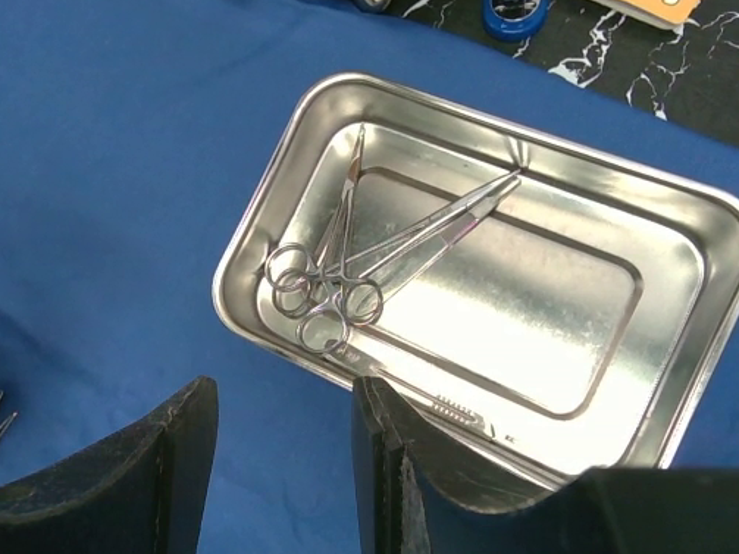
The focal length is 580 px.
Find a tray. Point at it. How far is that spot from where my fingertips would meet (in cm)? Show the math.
Where the fingertips would meet: at (282, 386), depth ≈ 14.9 cm
Tray: at (563, 341), depth ≈ 31.0 cm
Forward = object depth - fingertip depth = 31.0 - 14.9 = 16.1 cm
Right of the fingertips ≈ 14.2 cm
Down from the fingertips ≈ -0.6 cm
Distance = √(forward² + right² + down²) = √(16.1² + 14.2² + (-0.6)²) = 21.5 cm
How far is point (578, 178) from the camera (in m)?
0.305
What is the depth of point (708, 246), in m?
0.288
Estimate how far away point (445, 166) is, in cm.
33.9
